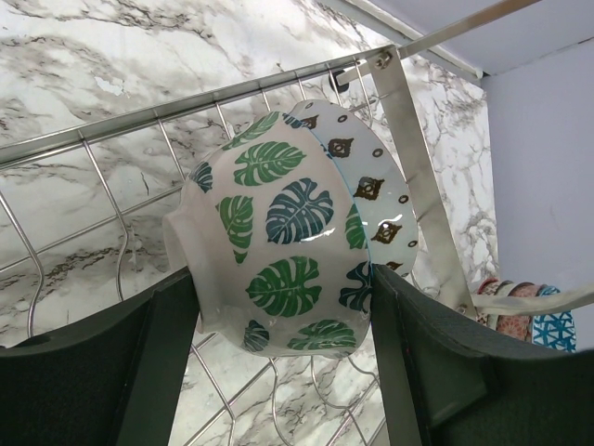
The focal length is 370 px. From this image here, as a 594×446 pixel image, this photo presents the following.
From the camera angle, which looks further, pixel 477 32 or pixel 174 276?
pixel 477 32

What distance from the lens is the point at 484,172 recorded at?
0.597 meters

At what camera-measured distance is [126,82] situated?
230mm

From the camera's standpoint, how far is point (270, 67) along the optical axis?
0.309 m

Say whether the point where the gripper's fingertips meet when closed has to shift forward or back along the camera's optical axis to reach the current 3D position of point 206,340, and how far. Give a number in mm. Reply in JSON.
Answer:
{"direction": "forward", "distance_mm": 102}

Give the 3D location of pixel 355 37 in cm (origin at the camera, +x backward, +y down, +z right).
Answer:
(-38.9, -20.4, 5.9)

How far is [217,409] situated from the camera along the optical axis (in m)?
0.260

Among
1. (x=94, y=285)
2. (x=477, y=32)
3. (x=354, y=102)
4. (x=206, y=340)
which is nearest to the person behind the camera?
(x=94, y=285)

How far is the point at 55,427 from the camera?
0.063 meters

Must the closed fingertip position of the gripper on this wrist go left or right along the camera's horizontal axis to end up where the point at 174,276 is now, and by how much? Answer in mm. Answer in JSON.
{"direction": "left", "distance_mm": 38}

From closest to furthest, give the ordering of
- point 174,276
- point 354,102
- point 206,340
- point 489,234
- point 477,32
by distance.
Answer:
point 174,276 < point 206,340 < point 354,102 < point 477,32 < point 489,234

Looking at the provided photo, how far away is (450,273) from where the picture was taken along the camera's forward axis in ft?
1.217

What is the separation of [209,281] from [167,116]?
0.159 metres

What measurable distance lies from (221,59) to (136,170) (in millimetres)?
112

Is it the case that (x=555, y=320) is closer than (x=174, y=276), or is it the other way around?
(x=174, y=276)

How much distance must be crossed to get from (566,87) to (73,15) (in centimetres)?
66.9

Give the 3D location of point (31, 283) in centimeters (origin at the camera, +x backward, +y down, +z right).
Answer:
(-19.2, 3.0, -14.4)

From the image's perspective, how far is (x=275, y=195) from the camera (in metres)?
0.127

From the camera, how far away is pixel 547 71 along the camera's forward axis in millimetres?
590

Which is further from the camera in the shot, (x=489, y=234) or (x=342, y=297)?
(x=489, y=234)

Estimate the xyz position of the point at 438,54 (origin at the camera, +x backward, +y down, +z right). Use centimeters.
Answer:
(-52.1, -25.0, 19.9)

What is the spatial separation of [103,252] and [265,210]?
0.462 ft

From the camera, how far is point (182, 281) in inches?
4.92

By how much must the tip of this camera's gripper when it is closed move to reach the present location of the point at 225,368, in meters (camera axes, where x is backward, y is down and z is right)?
(-0.116, 0.084, -0.048)

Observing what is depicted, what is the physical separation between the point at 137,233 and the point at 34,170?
0.064m

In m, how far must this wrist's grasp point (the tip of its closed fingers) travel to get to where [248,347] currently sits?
0.032

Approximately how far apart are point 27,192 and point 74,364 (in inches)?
6.76
